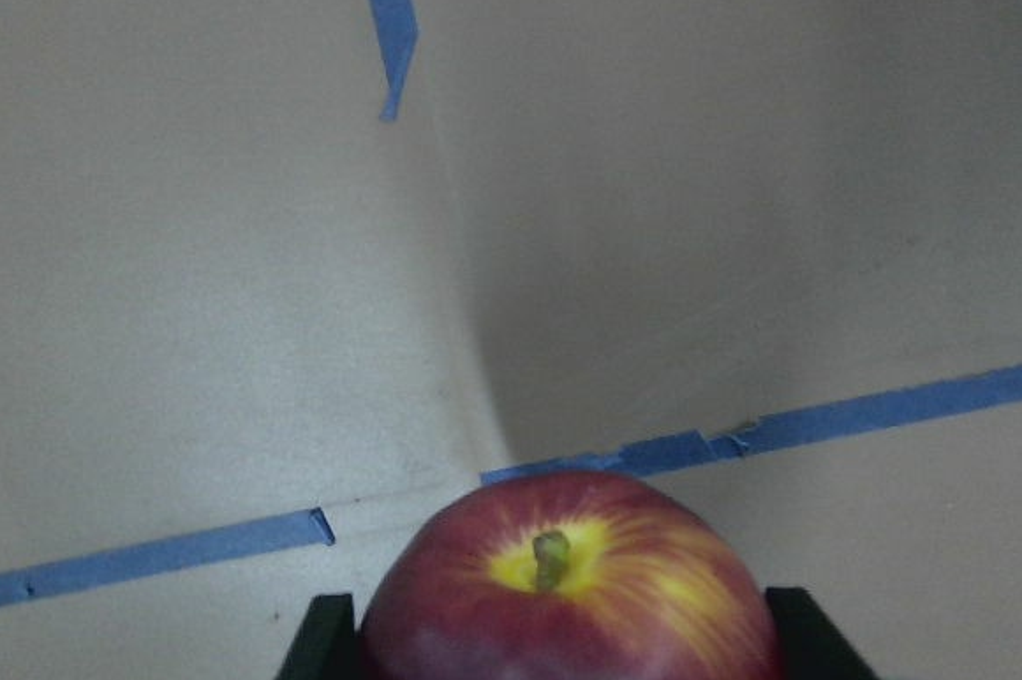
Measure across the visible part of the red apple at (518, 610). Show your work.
Physical size ≈ 7.1 cm
Endpoints: (367, 610), (767, 610)
Size in pixels = 767 - 367 = 400 px
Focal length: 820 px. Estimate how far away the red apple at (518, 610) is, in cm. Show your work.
Distance = focal length × physical size / size in pixels = 820 × 7.1 / 400 = 14.6 cm
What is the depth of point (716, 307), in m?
0.207
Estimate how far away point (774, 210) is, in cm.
20.2
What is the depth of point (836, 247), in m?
0.203
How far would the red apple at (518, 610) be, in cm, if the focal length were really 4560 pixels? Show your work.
Distance = focal length × physical size / size in pixels = 4560 × 7.1 / 400 = 80.9 cm
